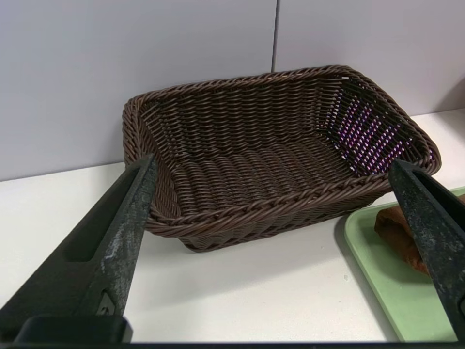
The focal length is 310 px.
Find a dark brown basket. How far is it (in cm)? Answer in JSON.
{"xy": [278, 145], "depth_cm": 43.9}
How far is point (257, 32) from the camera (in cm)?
35.1
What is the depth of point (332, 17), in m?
0.36
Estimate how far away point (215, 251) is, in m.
0.34
